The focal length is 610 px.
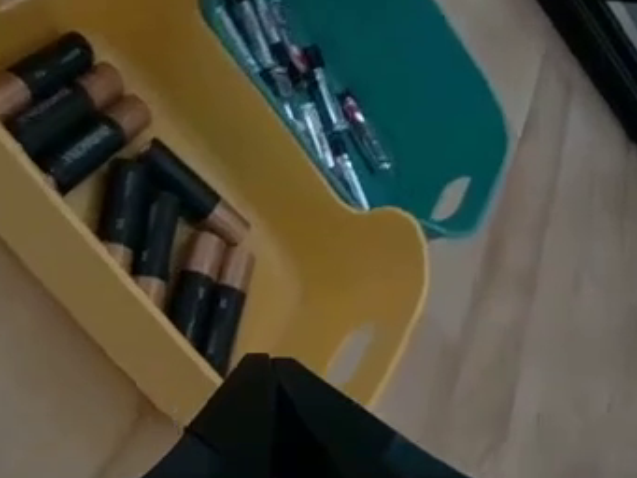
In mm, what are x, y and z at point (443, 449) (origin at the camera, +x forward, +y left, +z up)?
(291, -57, -98)

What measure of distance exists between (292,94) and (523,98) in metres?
0.252

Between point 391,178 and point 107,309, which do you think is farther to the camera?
point 391,178

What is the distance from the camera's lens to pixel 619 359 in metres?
0.455

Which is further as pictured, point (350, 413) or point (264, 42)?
point (264, 42)

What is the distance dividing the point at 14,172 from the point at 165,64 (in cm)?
9.9

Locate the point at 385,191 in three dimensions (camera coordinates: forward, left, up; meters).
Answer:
(0.307, -0.031, 0.023)

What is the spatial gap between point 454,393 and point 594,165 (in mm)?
299

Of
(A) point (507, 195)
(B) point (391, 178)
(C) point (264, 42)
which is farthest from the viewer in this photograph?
(A) point (507, 195)

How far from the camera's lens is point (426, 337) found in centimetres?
30.7

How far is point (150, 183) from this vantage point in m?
0.203

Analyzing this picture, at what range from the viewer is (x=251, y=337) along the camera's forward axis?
0.740ft

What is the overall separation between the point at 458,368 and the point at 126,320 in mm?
207

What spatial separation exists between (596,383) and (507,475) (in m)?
0.133

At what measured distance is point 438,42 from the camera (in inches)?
11.15

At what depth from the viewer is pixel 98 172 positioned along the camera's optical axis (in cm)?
19.9

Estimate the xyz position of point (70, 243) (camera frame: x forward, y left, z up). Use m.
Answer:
(0.142, 0.061, -0.001)

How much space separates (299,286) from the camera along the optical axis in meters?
0.243

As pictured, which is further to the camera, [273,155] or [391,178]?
[391,178]

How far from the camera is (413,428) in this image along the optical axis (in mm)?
279

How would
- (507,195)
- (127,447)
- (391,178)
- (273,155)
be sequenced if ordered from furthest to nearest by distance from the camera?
(507,195), (391,178), (273,155), (127,447)

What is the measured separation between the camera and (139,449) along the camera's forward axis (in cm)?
18.2

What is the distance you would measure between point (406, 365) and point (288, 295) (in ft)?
0.258
